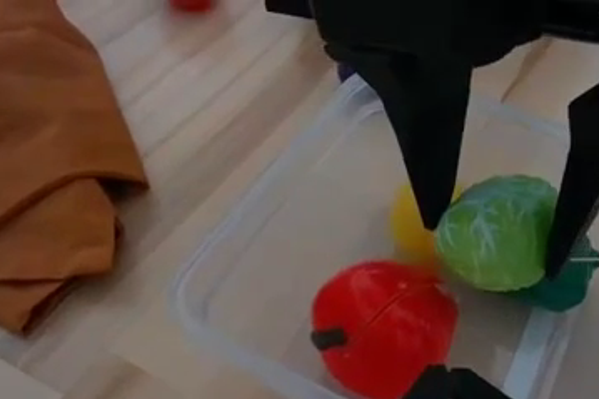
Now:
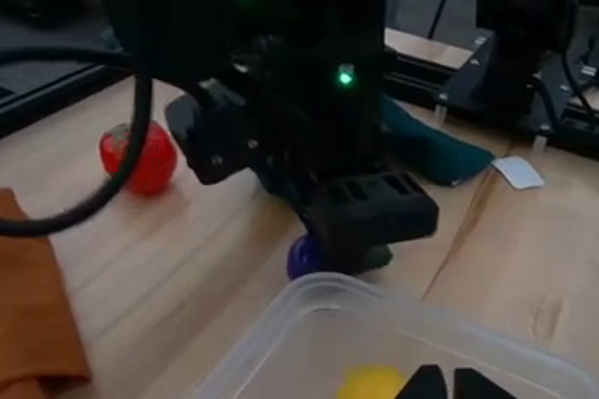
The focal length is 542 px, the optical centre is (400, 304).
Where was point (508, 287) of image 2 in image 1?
hidden
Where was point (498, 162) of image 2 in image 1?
out of view
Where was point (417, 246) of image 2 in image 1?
[490, 69]
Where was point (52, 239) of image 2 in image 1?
[99, 50]
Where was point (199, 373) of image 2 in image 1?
[256, 185]
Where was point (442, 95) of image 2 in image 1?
out of view
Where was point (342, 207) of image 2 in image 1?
moved
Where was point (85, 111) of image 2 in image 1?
out of view
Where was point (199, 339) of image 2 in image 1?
[254, 154]
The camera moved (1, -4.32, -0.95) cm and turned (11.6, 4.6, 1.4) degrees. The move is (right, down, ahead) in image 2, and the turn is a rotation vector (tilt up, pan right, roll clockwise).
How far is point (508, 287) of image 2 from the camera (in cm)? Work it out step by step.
Same point in image 1: hidden, so can't triangulate
Depth by eye ≈ 40.0 cm
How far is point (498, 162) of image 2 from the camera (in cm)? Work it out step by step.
Same point in image 1: out of view, so can't triangulate
Depth by eye ≈ 52.2 cm
